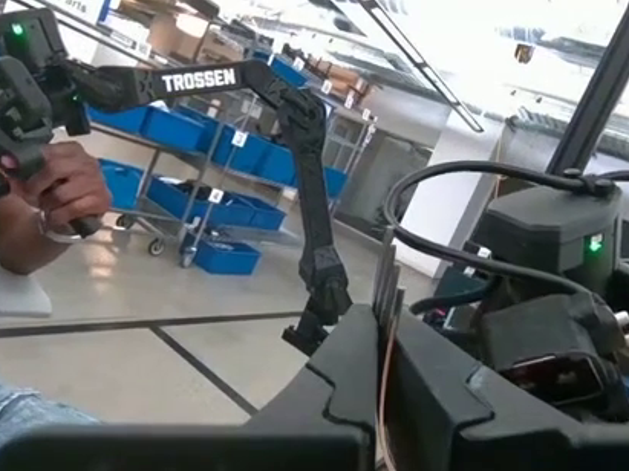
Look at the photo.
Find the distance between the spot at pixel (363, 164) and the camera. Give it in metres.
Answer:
5.31
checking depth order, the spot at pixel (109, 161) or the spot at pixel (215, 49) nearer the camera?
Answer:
spot at pixel (109, 161)
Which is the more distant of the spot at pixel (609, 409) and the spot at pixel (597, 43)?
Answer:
spot at pixel (597, 43)
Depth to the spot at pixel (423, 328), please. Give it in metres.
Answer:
0.09
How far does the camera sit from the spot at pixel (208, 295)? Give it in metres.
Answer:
3.27
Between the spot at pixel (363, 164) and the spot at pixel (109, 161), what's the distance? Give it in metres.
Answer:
2.76
